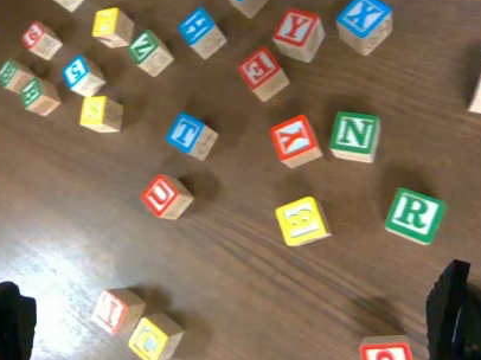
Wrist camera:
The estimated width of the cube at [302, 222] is 3 centimetres.
